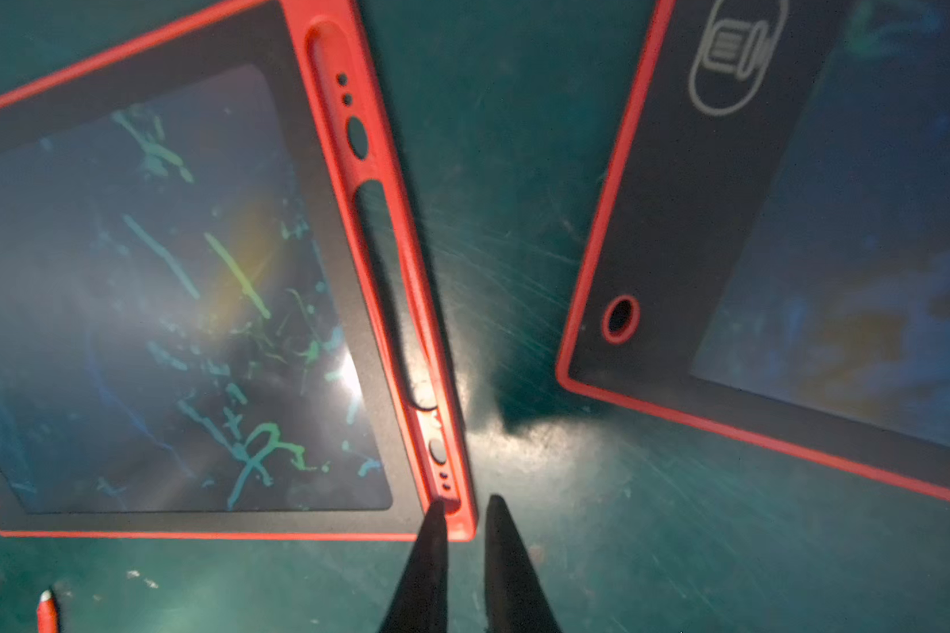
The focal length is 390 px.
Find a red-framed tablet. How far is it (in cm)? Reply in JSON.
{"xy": [156, 381], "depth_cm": 13.0}
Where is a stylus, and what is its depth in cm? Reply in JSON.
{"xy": [45, 610], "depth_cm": 18.9}
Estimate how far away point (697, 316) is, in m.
0.090
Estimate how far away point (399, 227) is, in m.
0.095
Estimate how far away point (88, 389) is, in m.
0.138
